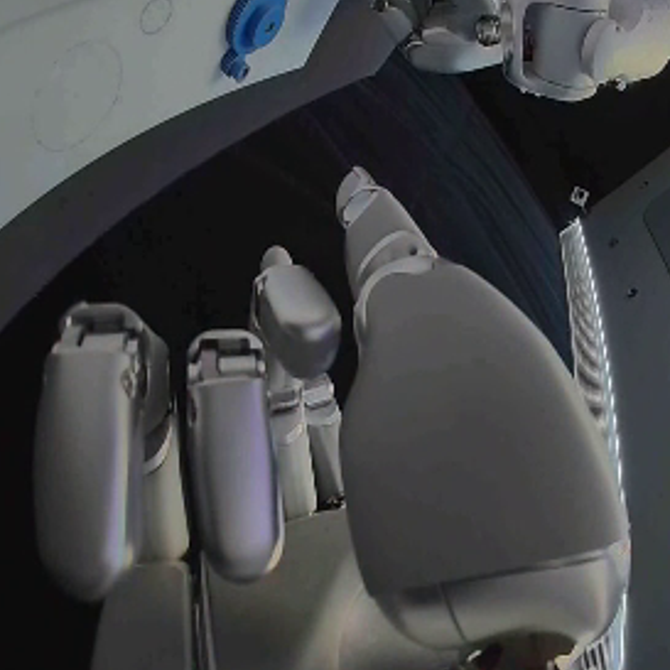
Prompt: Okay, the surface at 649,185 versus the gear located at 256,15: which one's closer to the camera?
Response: gear located at 256,15

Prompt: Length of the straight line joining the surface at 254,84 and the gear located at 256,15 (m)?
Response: 0.13

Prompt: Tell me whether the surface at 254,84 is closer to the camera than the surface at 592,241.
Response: Yes

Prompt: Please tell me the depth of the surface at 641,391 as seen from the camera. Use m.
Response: 1.14

